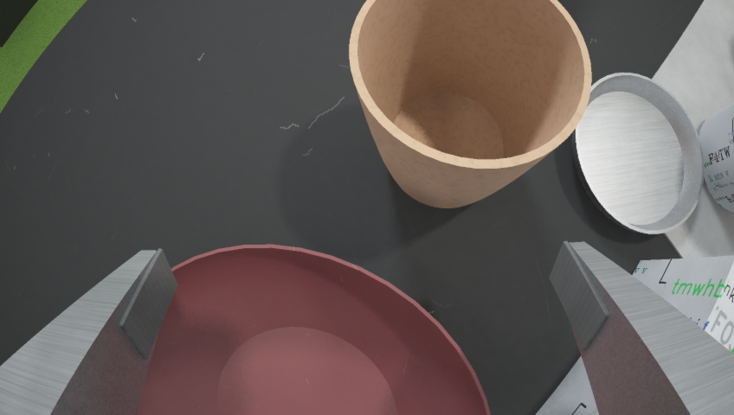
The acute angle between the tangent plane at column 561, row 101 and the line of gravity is 0°.
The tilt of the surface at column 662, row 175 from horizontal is 0°.
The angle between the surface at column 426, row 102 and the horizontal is 0°.
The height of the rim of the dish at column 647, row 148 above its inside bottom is 1.3cm.
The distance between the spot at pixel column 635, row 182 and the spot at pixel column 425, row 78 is 13.0cm.
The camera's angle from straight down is 10°.
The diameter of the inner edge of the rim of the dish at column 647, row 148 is 8.7cm.
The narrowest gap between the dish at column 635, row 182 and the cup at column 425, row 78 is 3.3cm.
